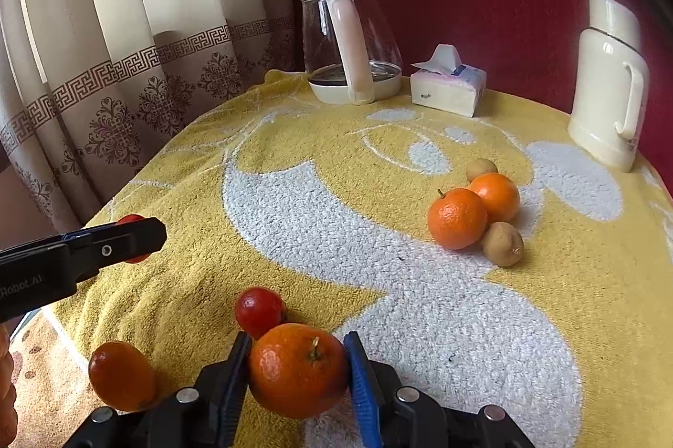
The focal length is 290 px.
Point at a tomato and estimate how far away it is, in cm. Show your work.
Location: (259, 308)
Edge pixels: (238, 323), (279, 296)
Apparent span = √((279 - 238)² + (323 - 296)²) = 49 px
Physical span ≈ 2.6 cm
Depth = focal length × physical span / apparent span = 290 × 2.6 / 49 = 15.4 cm
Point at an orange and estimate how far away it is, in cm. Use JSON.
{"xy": [299, 368], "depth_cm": 9.6}
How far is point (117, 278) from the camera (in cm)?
21.2
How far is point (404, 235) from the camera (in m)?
0.187
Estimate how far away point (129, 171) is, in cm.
47.9
